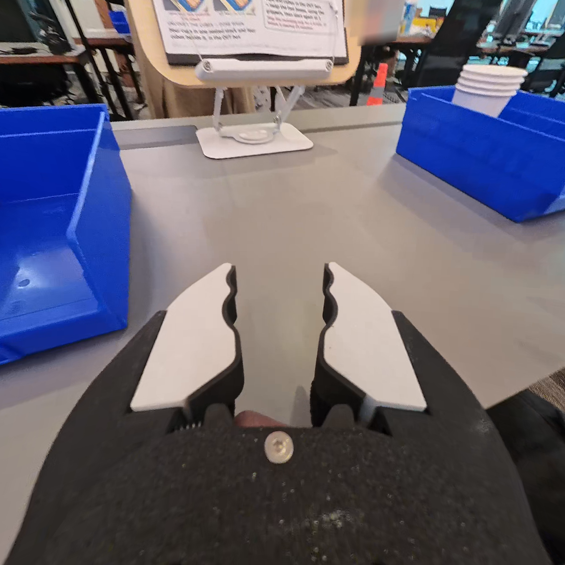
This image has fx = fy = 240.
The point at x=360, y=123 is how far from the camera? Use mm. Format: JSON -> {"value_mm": 613}
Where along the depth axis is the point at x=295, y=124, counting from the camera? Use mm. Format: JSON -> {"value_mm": 589}
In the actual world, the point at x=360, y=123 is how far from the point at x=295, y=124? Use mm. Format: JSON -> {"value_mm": 170}
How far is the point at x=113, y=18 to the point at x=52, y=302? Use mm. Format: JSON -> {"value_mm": 2504}
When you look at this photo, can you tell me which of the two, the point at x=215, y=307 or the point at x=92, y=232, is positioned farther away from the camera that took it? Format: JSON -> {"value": "point at x=92, y=232"}
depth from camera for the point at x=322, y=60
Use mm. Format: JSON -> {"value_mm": 370}
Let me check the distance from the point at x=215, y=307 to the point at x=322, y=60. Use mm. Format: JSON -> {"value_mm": 460}
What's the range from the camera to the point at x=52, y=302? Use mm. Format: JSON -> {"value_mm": 222}
